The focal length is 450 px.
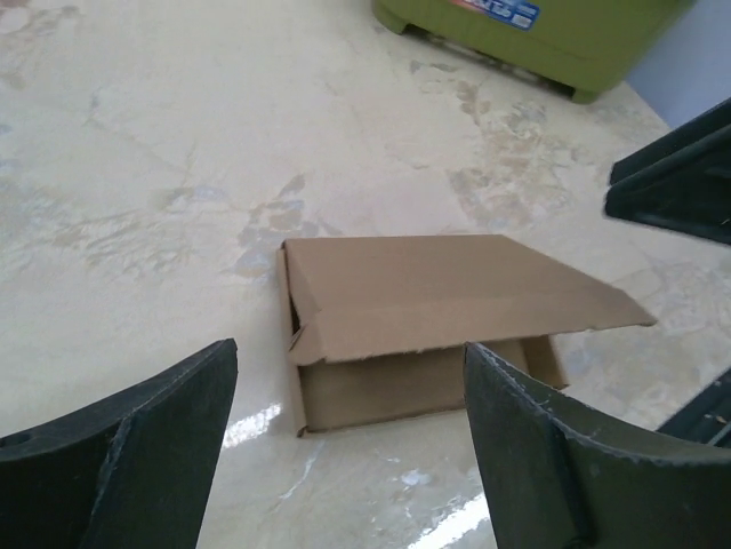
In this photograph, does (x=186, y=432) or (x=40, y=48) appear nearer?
(x=186, y=432)

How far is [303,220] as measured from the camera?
381 millimetres

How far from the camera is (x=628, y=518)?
5.6 cm

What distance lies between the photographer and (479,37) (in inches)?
20.54

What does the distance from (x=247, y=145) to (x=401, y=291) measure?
0.238 meters

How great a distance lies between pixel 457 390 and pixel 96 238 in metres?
0.294

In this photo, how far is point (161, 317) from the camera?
311 millimetres

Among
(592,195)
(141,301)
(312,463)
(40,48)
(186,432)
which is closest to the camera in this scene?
(186,432)

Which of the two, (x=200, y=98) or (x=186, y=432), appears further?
(x=200, y=98)

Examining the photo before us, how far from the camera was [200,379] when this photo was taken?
4.53 inches

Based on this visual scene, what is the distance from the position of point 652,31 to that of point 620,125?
0.399ft

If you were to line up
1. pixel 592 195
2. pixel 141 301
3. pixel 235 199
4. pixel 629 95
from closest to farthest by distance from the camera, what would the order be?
1. pixel 141 301
2. pixel 235 199
3. pixel 592 195
4. pixel 629 95

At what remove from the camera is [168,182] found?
0.365 metres

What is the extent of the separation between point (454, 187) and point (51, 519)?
0.423 metres

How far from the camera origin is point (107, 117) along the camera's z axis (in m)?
0.381

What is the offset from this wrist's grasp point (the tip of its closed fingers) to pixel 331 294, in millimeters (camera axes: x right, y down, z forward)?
(-14, -16, 91)

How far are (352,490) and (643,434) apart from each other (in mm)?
247

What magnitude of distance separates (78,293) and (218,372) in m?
0.237

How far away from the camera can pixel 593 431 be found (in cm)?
7.7

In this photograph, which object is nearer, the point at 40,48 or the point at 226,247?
the point at 226,247

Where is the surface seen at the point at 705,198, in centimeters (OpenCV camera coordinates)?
(12.3, -2.9, 16.3)

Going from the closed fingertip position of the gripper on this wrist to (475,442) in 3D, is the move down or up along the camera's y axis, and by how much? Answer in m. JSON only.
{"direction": "down", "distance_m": 0.023}

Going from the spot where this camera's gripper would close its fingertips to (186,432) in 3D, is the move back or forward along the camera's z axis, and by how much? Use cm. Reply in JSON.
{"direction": "back", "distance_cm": 4.2}

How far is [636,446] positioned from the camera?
6.7cm

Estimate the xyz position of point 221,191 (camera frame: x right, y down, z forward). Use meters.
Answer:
(-0.128, -0.073, 0.374)

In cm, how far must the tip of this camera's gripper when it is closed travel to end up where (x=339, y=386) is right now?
18.1

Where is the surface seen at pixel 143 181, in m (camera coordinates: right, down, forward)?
(-0.187, -0.079, 0.360)
